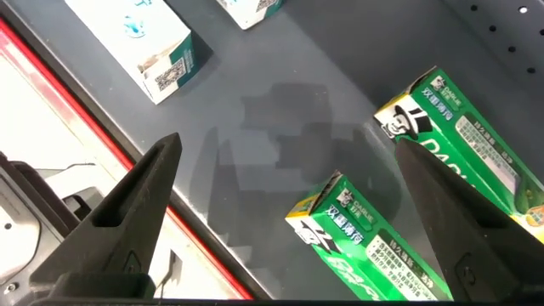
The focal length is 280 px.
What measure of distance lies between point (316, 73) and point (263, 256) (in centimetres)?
14.4

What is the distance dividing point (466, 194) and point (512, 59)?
0.24 m

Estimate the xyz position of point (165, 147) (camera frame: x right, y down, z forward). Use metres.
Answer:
(-0.041, -0.002, 0.107)

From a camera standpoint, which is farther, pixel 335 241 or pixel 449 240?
pixel 335 241

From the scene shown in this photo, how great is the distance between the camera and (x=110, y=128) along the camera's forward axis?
0.18m

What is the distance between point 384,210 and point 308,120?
0.298ft

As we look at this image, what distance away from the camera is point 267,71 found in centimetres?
21.4

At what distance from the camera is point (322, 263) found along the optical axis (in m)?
0.20

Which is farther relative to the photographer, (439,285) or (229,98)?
(229,98)

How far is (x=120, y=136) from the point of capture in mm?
186

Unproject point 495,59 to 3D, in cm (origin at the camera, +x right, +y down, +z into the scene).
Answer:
(20.7, -8.7, 25.1)

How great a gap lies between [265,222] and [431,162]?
4.72 inches

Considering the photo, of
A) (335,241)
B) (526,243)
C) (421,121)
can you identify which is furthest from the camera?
(421,121)

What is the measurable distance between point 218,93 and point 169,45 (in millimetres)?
59

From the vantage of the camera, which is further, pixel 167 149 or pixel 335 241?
pixel 335 241

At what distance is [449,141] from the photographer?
7.00 inches

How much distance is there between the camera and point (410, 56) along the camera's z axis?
0.778ft

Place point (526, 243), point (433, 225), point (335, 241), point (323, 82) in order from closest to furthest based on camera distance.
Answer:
point (526, 243), point (433, 225), point (335, 241), point (323, 82)

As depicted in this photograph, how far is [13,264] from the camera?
0.30 m

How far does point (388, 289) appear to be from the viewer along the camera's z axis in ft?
0.50

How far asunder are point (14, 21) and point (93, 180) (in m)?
0.76

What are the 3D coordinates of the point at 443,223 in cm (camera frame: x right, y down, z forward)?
(5.6, 2.3, 8.9)

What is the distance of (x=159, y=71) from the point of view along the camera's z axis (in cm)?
16.2
